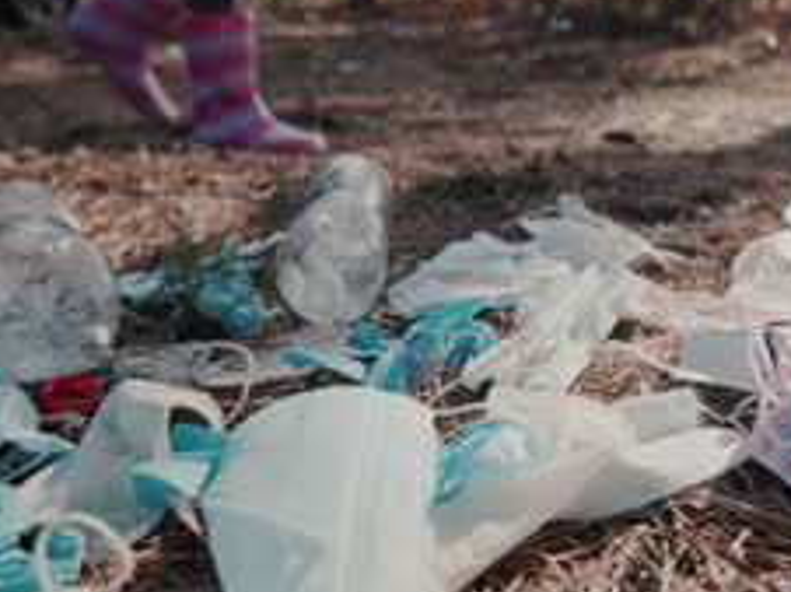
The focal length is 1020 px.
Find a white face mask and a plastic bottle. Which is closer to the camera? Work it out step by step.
White face mask: pixel (579, 471), depth ≈ 43.0 cm
Plastic bottle: pixel (33, 285), depth ≈ 63.2 cm
Depths: 43.0 < 63.2
Closer: white face mask
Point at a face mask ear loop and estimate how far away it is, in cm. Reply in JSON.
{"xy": [47, 569], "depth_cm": 37.0}
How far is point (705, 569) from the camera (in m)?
0.422
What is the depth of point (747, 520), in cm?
44.5
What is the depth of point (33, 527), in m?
0.429
